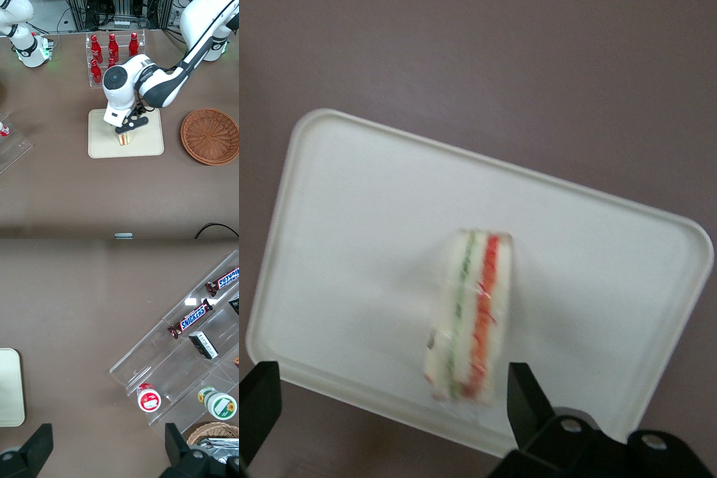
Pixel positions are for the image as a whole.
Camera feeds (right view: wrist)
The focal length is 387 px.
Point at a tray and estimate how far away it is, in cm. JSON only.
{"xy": [344, 240], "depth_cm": 36.6}
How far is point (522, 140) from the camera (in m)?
0.333
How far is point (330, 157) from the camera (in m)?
0.355
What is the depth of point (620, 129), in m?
0.321
